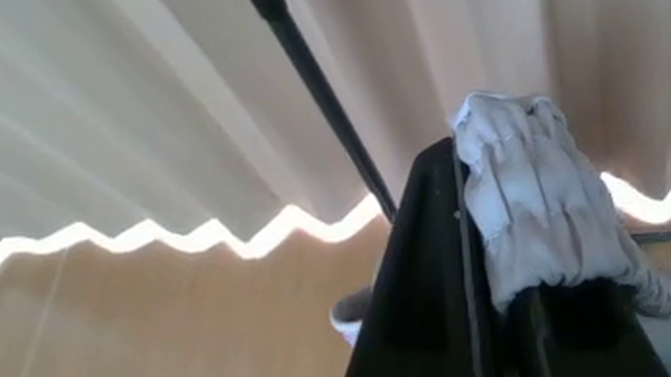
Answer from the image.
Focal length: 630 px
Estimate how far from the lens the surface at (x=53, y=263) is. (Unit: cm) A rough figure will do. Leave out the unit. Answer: 158
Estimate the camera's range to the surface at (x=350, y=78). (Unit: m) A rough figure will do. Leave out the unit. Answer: 0.87
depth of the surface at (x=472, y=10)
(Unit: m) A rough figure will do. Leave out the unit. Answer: 0.75
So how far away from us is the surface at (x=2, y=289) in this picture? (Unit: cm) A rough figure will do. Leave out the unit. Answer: 160
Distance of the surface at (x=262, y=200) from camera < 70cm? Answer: No
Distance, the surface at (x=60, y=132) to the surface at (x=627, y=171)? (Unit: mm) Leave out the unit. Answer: 939
